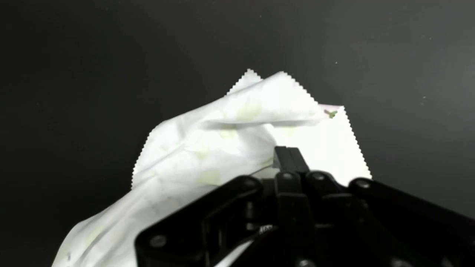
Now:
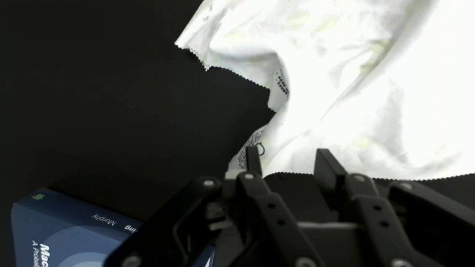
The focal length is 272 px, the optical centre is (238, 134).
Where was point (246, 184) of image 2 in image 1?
on the gripper
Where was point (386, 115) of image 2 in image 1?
out of view
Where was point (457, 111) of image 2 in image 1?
out of view
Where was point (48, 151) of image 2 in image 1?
out of view
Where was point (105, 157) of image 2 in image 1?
out of view
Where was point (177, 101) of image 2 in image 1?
out of view
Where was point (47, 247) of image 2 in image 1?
out of view
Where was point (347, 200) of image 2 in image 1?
on the gripper
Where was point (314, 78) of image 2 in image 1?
out of view
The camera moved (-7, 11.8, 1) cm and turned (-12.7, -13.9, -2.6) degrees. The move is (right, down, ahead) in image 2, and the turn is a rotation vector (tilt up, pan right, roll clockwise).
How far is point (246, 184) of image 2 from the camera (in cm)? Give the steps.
In image 1: it moves with the camera, so can't triangulate
Estimated depth: about 11.9 cm
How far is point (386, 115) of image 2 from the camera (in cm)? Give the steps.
In image 1: out of view, so can't triangulate
Estimated depth: about 19.7 cm
